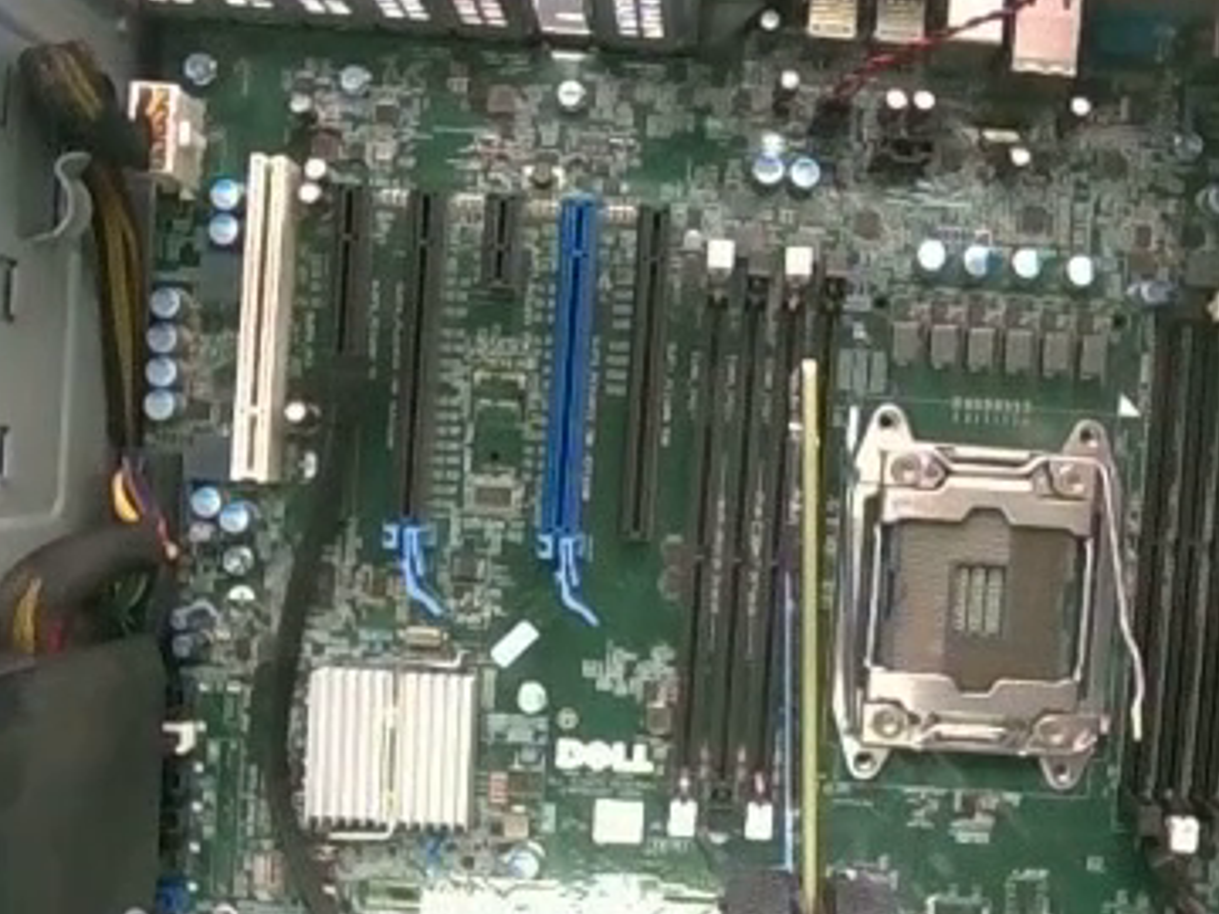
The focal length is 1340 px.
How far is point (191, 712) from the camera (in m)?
0.366
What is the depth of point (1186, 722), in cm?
37.3
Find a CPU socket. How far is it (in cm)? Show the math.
Position in the image: (973, 611)
Endpoints: (967, 748), (983, 447)
Span in the image = √((983 - 967)² + (748 - 447)²) = 301 px
Physical span ≈ 8.3 cm
Distance from the camera = focal length × physical span / span in the image = 1340 × 8.3 / 301 = 37.0 cm
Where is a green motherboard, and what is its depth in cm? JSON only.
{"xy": [645, 296], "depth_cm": 36.2}
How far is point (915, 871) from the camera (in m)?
0.375
